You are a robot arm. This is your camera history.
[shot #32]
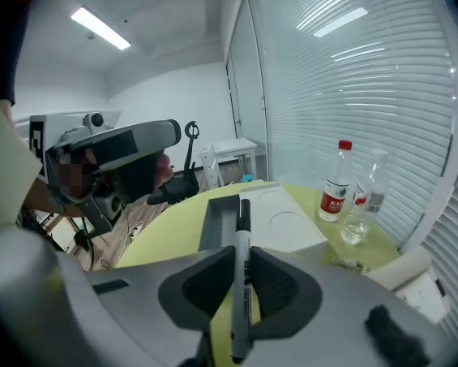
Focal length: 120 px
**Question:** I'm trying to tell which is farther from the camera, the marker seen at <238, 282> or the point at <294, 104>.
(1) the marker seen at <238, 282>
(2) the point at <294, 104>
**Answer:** (2)

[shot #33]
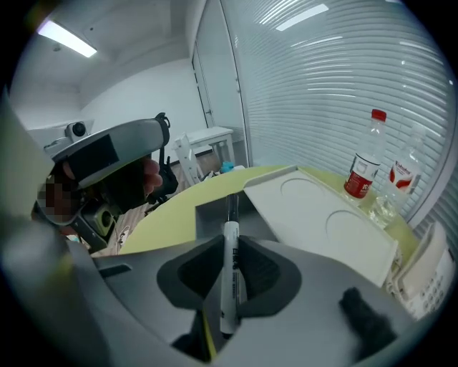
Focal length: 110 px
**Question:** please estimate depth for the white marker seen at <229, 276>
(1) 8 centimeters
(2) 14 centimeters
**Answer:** (1)

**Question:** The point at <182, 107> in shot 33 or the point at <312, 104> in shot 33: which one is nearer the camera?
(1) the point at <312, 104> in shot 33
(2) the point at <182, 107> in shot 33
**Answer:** (1)

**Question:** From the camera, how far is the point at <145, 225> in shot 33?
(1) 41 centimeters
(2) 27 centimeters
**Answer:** (2)

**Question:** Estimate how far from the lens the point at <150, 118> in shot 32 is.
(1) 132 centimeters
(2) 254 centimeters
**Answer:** (2)

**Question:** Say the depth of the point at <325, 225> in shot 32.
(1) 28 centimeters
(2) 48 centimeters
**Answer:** (1)

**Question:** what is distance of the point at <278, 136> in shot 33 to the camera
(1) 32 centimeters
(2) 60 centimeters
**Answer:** (2)

